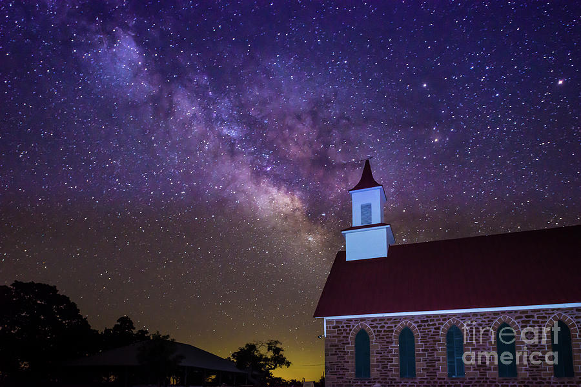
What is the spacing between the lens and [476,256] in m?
29.0

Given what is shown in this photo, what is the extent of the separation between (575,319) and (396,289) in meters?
8.69

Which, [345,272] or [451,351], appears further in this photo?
[345,272]

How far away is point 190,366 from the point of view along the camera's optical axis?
109ft

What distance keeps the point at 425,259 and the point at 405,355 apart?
6.34 meters

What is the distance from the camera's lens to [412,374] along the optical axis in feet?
84.2

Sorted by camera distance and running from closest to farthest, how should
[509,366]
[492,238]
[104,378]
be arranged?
[509,366] < [492,238] < [104,378]

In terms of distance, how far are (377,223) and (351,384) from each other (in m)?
10.2

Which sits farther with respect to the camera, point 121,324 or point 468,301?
point 121,324

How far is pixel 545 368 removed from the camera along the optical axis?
23.5 metres

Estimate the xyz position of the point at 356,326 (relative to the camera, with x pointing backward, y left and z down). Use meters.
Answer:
(-27.59, -3.53, 7.08)

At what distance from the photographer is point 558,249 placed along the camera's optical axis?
27.2 meters

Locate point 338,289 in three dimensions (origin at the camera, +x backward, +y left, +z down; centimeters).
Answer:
(-3006, -280, 561)

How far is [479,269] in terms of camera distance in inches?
1097

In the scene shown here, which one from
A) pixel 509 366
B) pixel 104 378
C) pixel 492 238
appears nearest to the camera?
pixel 509 366

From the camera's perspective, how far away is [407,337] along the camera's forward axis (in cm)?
2644

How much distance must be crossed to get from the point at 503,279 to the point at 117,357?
23.1 meters

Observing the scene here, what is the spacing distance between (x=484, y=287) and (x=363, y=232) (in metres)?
8.66

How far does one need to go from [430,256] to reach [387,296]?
4267 millimetres

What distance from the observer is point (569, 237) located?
2773 centimetres

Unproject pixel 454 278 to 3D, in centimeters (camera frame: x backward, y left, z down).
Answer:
(-2769, -880, 458)

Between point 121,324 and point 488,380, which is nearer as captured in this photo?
point 488,380

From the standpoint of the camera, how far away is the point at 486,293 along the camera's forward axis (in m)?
25.8
